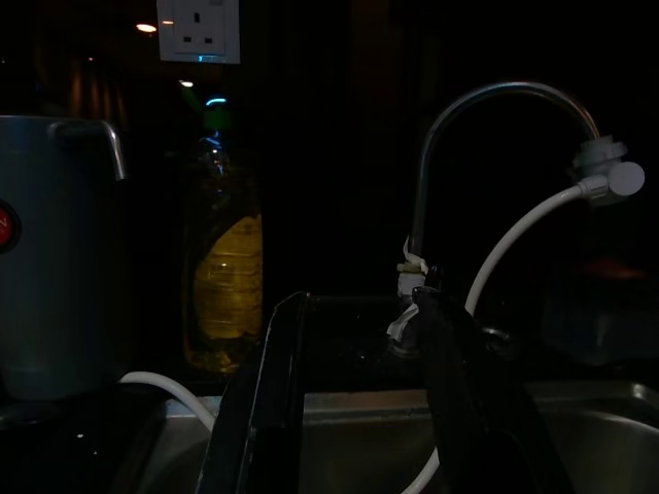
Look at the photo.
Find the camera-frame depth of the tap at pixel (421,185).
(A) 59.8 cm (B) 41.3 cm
B
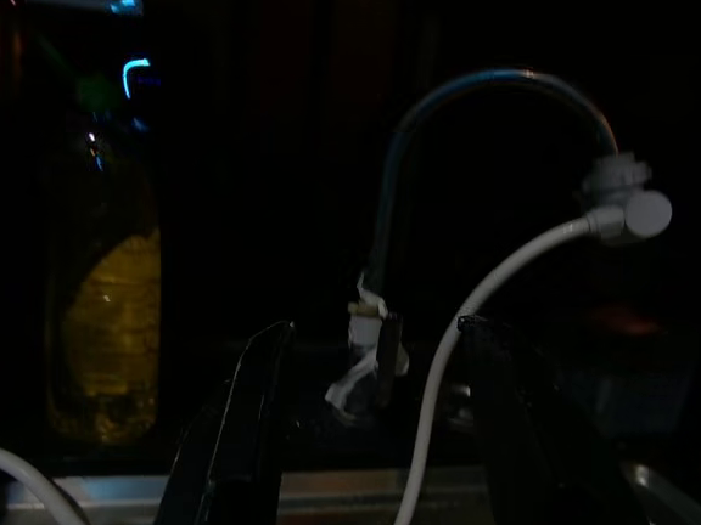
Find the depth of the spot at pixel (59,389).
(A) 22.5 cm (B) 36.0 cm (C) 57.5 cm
B
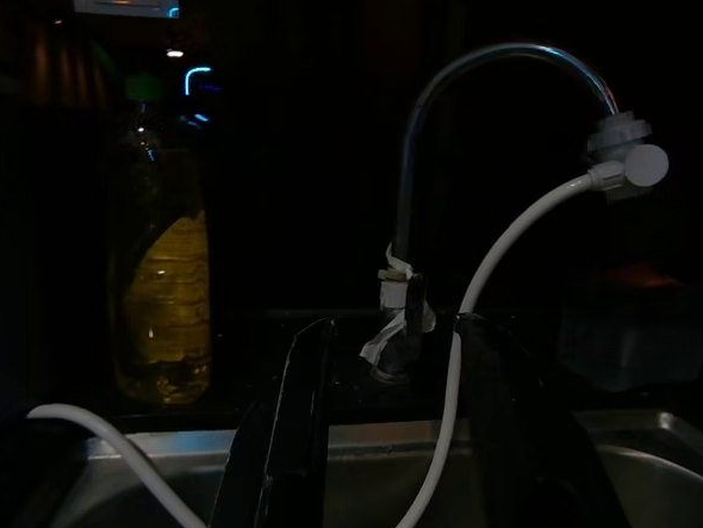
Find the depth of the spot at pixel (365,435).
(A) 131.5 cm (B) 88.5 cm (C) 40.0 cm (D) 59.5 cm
C
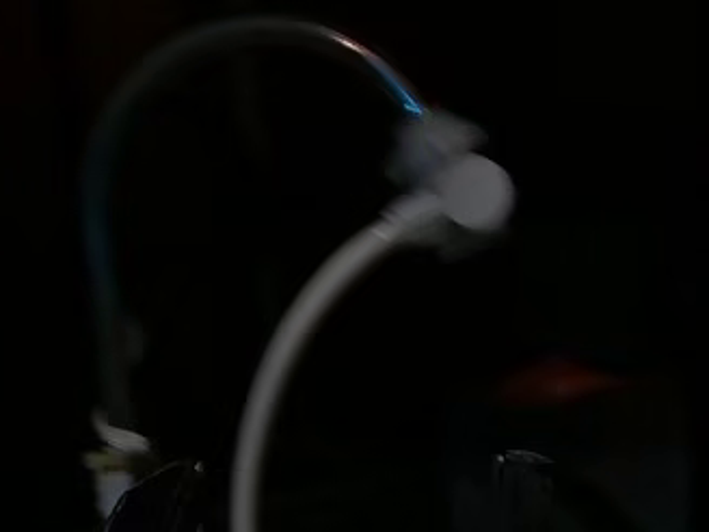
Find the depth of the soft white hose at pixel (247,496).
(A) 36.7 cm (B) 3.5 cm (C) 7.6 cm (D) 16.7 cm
A
